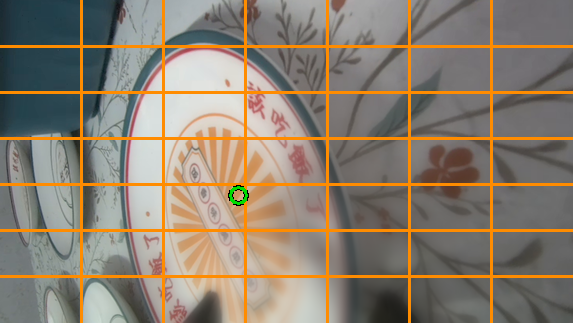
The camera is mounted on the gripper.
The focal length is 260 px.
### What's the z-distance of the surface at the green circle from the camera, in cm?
approx. 13.3 cm

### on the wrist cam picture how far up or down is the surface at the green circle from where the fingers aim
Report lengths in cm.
1.2 cm up

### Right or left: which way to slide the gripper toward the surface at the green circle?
left

